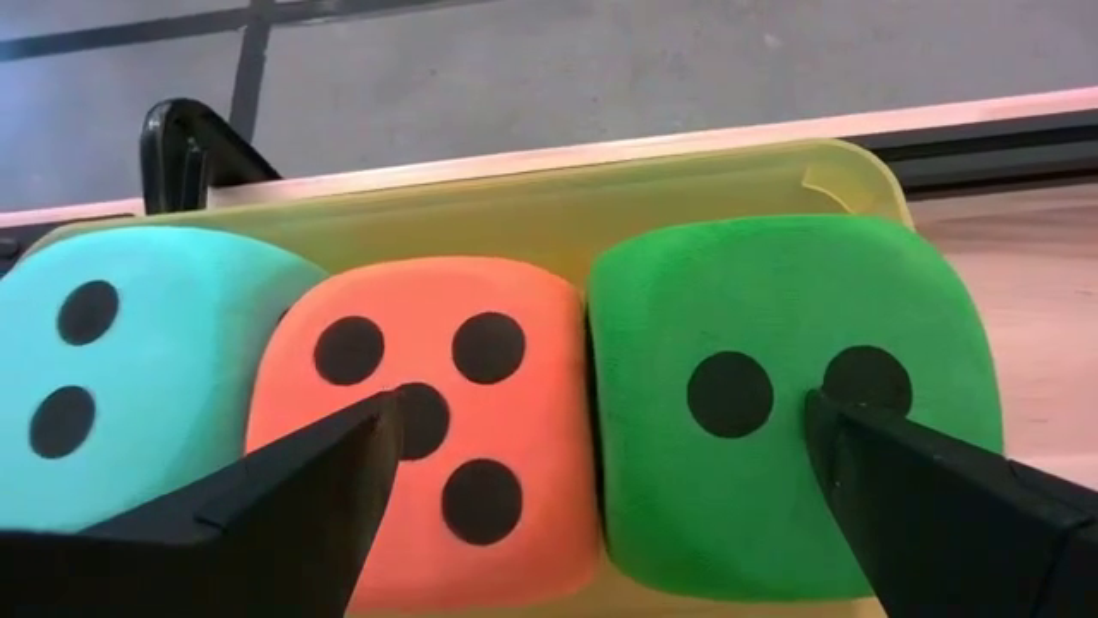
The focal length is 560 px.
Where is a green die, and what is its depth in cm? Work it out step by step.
Position in the image: (767, 308)
Edges: (601, 424), (997, 392)
Span in pixels = √((997 - 601)² + (424 - 392)²) = 397 px
Physical span ≈ 7.4 cm
Distance from the camera = focal length · physical span / span in pixels = 560 · 7.4 / 397 = 10.4 cm
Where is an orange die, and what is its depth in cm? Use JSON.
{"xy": [455, 328], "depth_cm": 12.1}
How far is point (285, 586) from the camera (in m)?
0.070
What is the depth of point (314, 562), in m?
0.076
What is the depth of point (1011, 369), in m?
0.182
